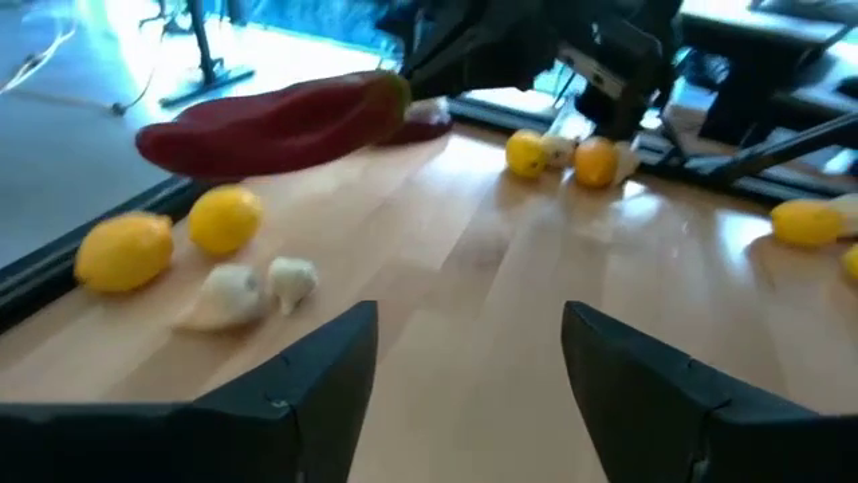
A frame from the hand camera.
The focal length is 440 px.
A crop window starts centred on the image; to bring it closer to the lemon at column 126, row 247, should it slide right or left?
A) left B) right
A
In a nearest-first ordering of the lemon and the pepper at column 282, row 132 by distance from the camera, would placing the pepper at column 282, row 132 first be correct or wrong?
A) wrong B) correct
B
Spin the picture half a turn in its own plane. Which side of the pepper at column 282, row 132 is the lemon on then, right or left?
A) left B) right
B
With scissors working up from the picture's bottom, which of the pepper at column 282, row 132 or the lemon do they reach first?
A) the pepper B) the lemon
B
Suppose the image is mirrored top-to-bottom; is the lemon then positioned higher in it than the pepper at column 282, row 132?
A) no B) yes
B
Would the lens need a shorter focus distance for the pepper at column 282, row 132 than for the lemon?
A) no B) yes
B
